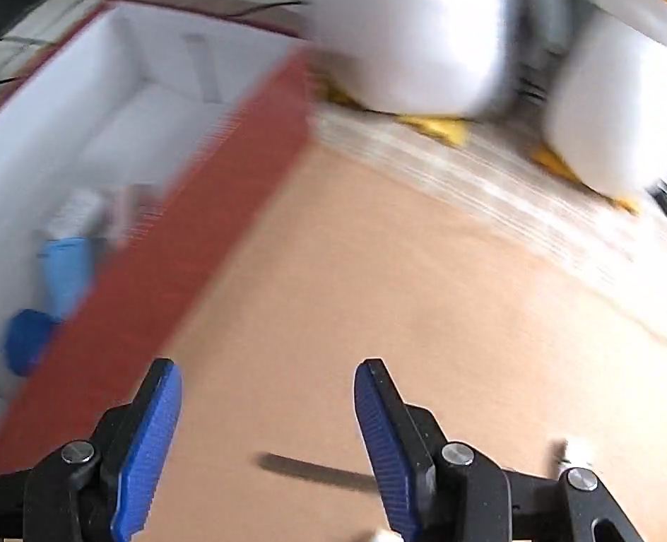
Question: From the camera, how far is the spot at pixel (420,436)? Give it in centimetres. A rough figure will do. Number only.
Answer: 8

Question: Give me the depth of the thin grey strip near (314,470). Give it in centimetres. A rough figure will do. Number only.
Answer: 24

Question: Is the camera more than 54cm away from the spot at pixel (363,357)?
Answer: no

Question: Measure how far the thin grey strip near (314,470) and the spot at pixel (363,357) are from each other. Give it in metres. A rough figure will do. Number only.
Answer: 0.07

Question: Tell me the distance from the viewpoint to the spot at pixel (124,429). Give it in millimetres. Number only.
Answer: 78

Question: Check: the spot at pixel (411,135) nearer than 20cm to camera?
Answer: no

